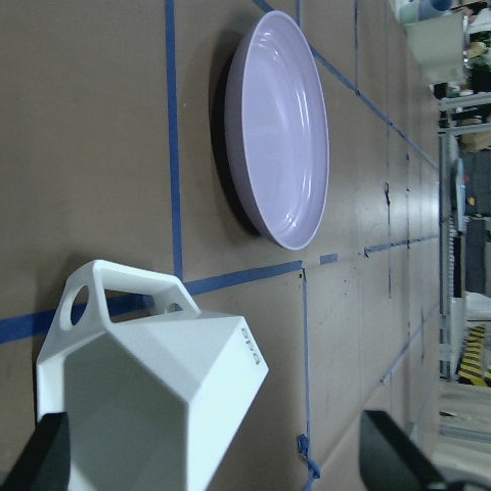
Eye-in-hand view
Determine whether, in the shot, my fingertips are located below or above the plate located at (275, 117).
below
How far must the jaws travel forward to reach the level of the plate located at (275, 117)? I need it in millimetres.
~282mm
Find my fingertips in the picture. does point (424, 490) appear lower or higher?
lower
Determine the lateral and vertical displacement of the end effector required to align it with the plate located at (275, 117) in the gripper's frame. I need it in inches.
2.9in right; 5.7in up
